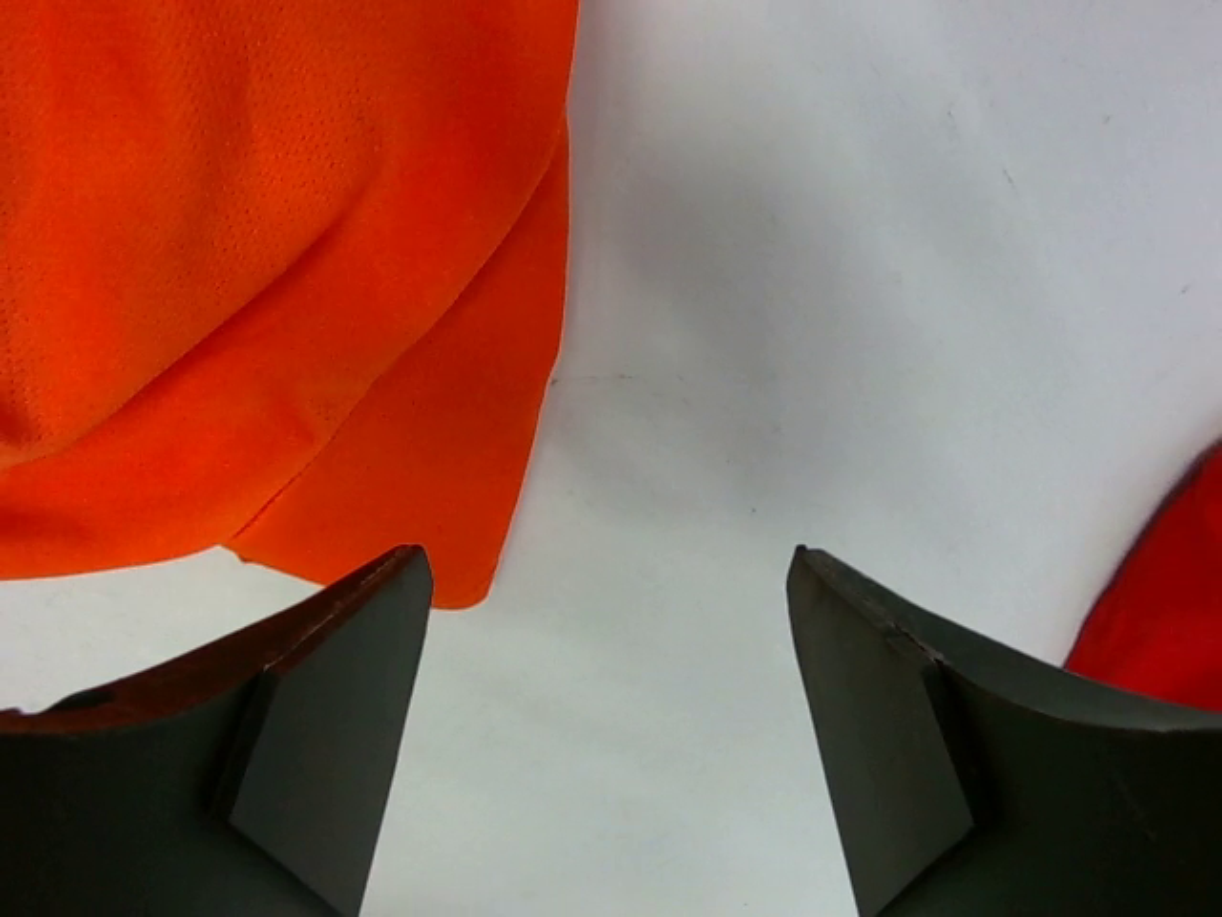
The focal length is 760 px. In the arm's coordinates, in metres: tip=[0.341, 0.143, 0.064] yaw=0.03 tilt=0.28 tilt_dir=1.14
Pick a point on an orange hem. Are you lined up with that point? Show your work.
Orange hem: at (384, 384)
Where the gripper would land: (577, 406)
Gap right in the image ≈ -0.046 m
Gap up in the image ≈ 0.015 m
Image right, in the arm's axes = (cos(yaw), sin(yaw)) = (cos(0.03), sin(0.03)) = (1.000, 0.030)
Image up, in the arm's axes = (-sin(yaw), cos(yaw)) = (-0.030, 1.000)
Move = gap right × image right + gap up × image up = -0.046 × (1.000, 0.030) + 0.015 × (-0.030, 1.000) = (-0.046, 0.014) m
New position = tip + move = (0.341, 0.143) + (-0.046, 0.014) = (0.295, 0.157) m
Distance to move = √((-0.046)² + 0.014²) = 0.048 m
Lined up (within 0.02 m)? 0.048 ≥ 0.02, so no
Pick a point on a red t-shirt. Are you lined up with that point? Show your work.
Red t-shirt: at (1163, 610)
Where the gripper would land: (577, 406)
Gap right in the image ≈ 0.193 m
Gap up in the image ≈ -0.087 m
Image right, in the arm's axes = (cos(yaw), sin(yaw)) = (cos(0.03), sin(0.03)) = (1.000, 0.030)
Image up, in the arm's axes = (-sin(yaw), cos(yaw)) = (-0.030, 1.000)
Move = gap right × image right + gap up × image up = 0.193 × (1.000, 0.030) + (-0.087) × (-0.030, 1.000) = (0.196, -0.081) m
New position = tip + move = (0.341, 0.143) + (0.196, -0.081) = (0.537, 0.062) m
Distance to move = √(0.196² + (-0.081)²) = 0.212 m
Lined up (within 0.02 m)? 0.212 ≥ 0.02, so no
